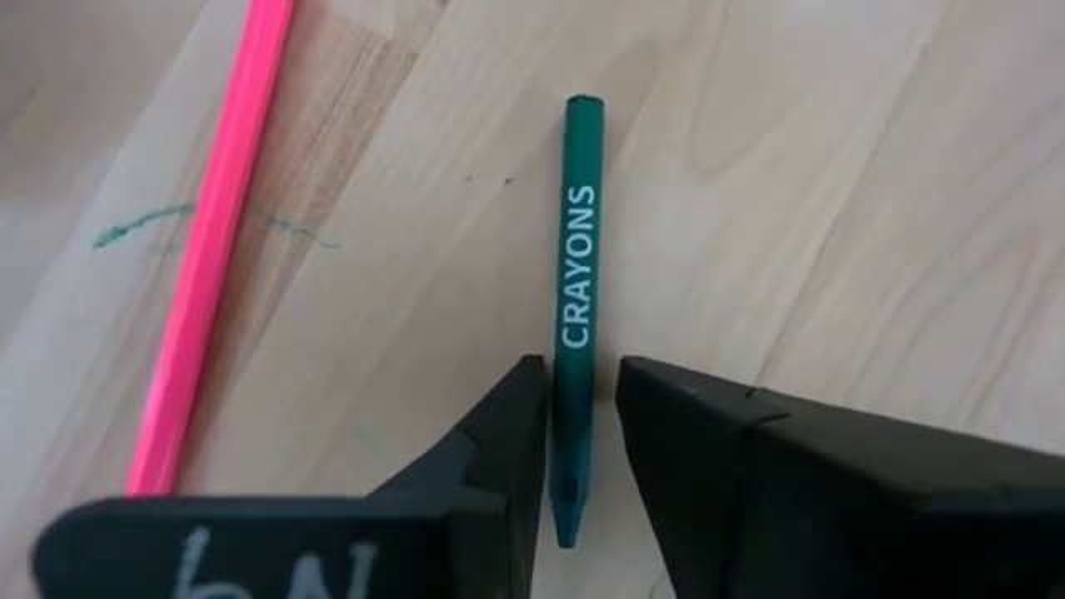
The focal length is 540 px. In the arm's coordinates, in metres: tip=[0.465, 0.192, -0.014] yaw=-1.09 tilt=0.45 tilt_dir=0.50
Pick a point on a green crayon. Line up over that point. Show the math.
Green crayon: at (576, 308)
Spot straight below the gripper: (585, 386)
Gap right in the picture: about -0.003 m
Gap up in the picture: about 0.015 m
Picture right, in the arm's axes = (cos(yaw), sin(yaw)) = (cos(-1.09), sin(-1.09)) = (0.462, -0.887)
Picture up, in the arm's axes = (-sin(yaw), cos(yaw)) = (0.887, 0.462)
Move = gap right * picture right + gap up * picture up = -0.003 * (0.462, -0.887) + 0.015 * (0.887, 0.462) = (0.012, 0.010) m
New position = tip + move = (0.465, 0.192) + (0.012, 0.010) = (0.477, 0.202) m
Length of the move = sqrt(0.012^2 + 0.010^2) = 0.016 m
Already lined up (within 0.02 m)? 0.016 < 0.02, so yes
